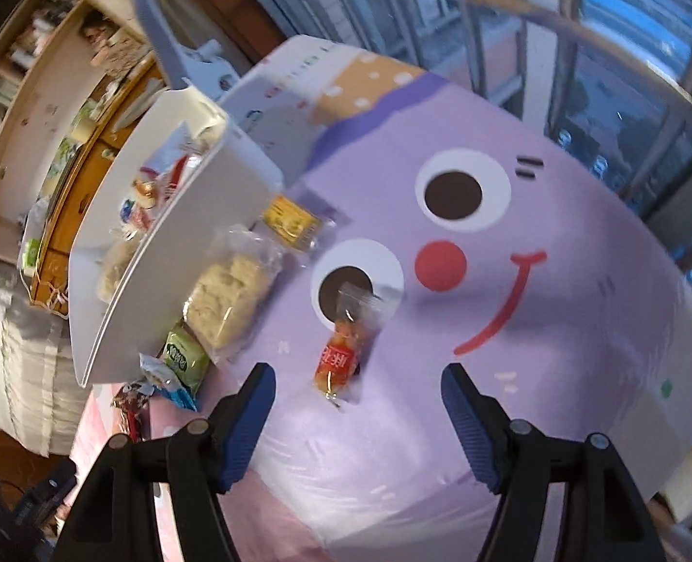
Input: Relative to the camera, is pixel (293, 101) farther off than pixel (232, 174)?
Output: yes
Input: I need to know which is nearer the camera, pixel (246, 517) or pixel (451, 352).
Output: pixel (451, 352)
Input: How far is pixel (409, 371) from where the picture was taken?
Output: ~6.8 inches
Input: Which of the two, pixel (114, 326) or pixel (456, 494), is further from the camera?
Output: pixel (114, 326)
Input: how far apart pixel (293, 101) and pixel (232, 174)
Output: ~5.8 inches
